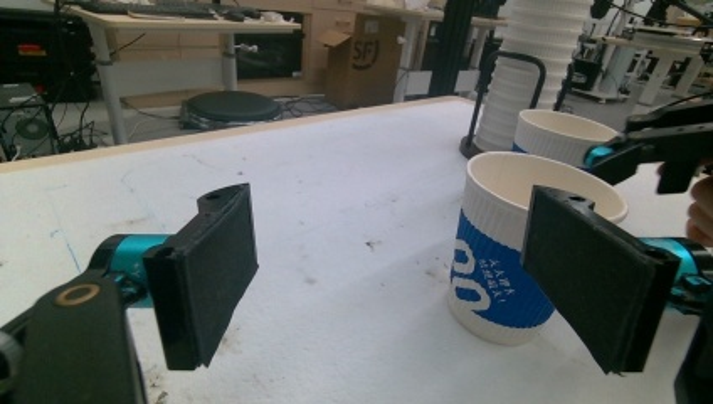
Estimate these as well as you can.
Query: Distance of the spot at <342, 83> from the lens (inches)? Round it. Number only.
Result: 108
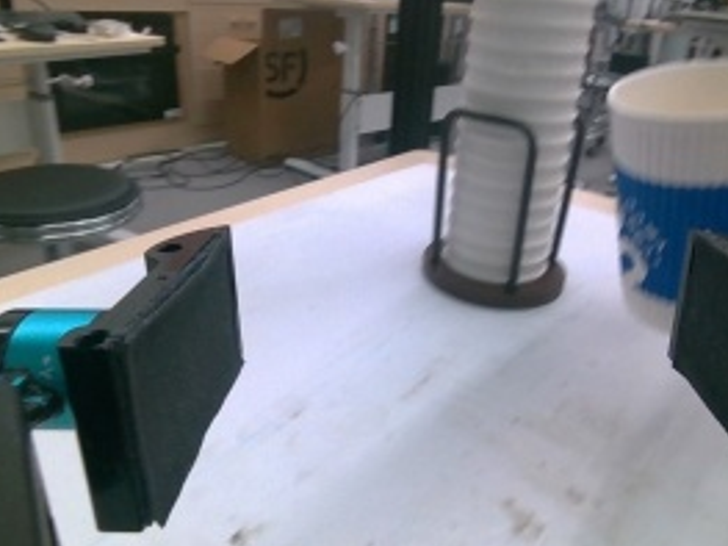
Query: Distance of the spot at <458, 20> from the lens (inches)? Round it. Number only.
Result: 110
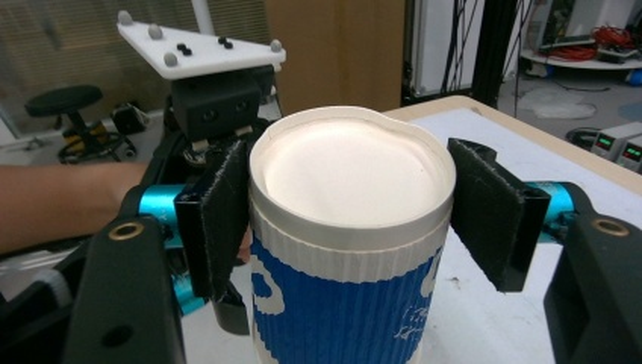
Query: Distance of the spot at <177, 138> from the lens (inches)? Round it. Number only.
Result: 7
